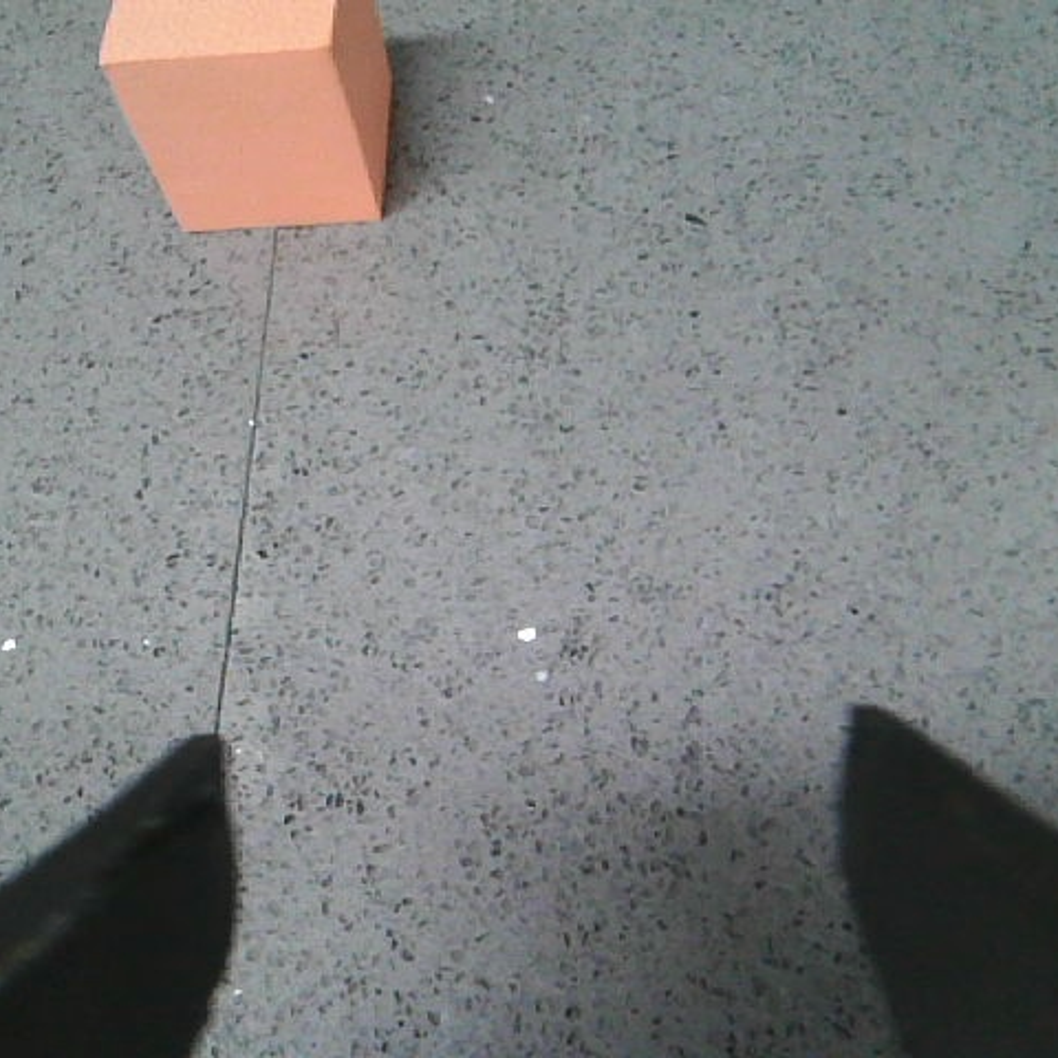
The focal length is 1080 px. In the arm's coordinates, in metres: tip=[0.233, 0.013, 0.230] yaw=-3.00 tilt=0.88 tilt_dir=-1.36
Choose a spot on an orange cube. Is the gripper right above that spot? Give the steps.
Orange cube: at (252, 100)
Spot straight below the gripper: (600, 959)
Offset right in the picture ≈ -0.077 m
Offset up in the picture ≈ 0.204 m
Picture right, in the arm's axes = (cos(yaw), sin(yaw)) = (cos(-3.00), sin(-3.00)) = (-0.990, -0.141)
Picture up, in the arm's axes = (-sin(yaw), cos(yaw)) = (0.141, -0.990)
Move = offset right · picture right + offset up · picture up = -0.077 · (-0.990, -0.141) + 0.204 · (0.141, -0.990) = (0.105, -0.191) m
New position = tip + move = (0.233, 0.013) + (0.105, -0.191) = (0.338, -0.178) m
Length of the move = √(0.105² + (-0.191)²) = 0.218 m
Lined up (within 0.02 m)? 0.218 ≥ 0.02, so no
